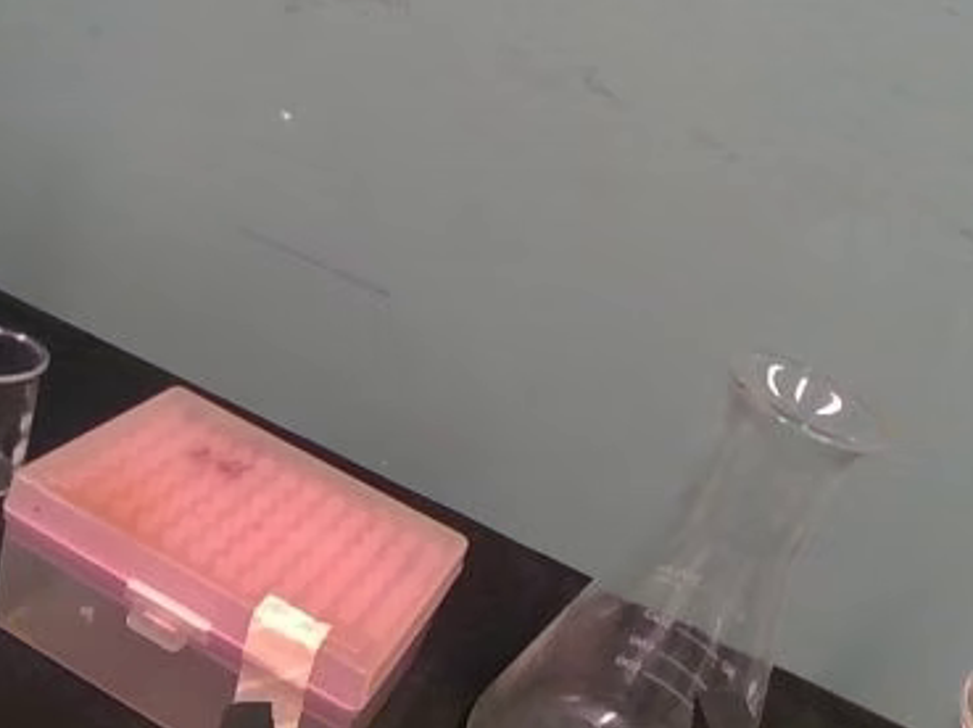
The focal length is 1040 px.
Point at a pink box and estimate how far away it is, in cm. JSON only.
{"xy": [180, 539], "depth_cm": 29.0}
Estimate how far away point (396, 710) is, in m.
0.328
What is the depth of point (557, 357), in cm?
68.6
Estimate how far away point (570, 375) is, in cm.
68.7
